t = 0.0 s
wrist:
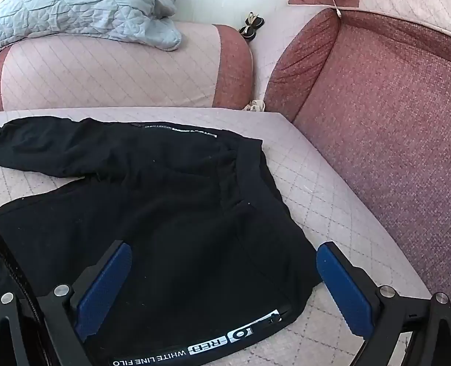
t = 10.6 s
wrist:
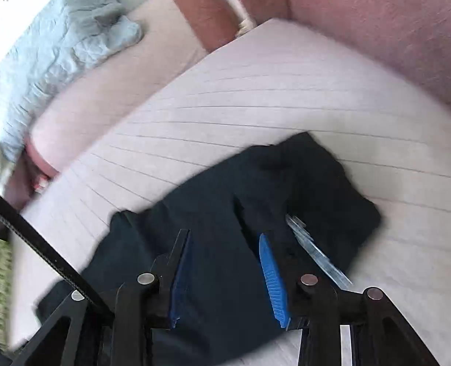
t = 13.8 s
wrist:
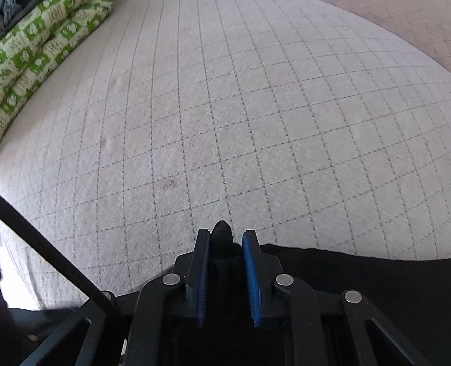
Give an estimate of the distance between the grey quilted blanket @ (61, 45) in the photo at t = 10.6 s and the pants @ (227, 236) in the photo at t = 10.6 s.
~0.566 m
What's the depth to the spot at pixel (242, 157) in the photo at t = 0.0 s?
I'd estimate 0.322 m.
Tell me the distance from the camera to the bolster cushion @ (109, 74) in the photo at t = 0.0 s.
Somewhere near 0.435 m.
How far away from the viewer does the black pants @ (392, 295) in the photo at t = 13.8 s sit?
It's 0.119 m away.
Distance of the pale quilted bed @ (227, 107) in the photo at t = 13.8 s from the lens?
I'd estimate 0.217 m.
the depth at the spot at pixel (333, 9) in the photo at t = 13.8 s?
The depth is 0.272 m.
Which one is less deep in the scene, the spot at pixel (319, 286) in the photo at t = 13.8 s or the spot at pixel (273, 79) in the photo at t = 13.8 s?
Closer: the spot at pixel (319, 286) in the photo at t = 13.8 s
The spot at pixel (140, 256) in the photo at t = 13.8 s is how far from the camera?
Around 0.178 m.
